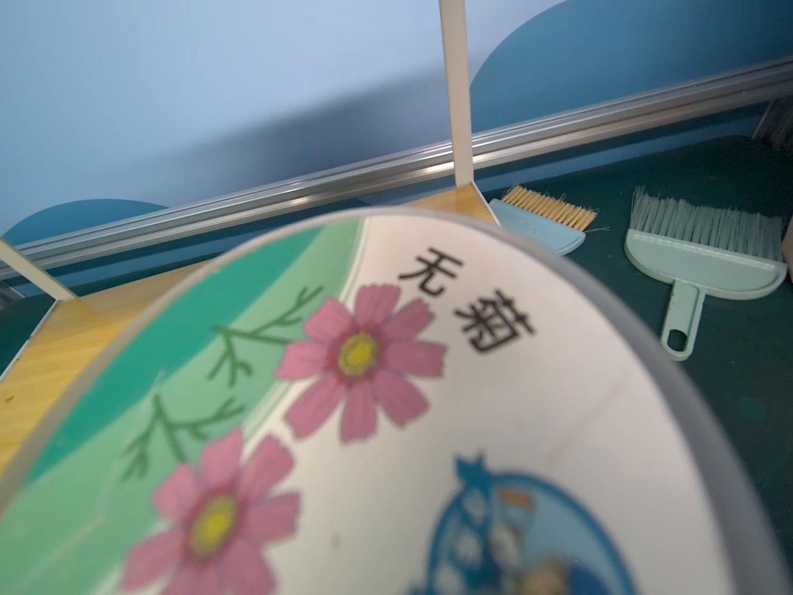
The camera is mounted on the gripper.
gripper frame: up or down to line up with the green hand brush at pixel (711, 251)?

Down

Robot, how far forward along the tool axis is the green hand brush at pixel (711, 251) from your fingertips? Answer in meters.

0.239 meters

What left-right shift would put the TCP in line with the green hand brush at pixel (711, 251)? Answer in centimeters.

Right 31.5 centimeters

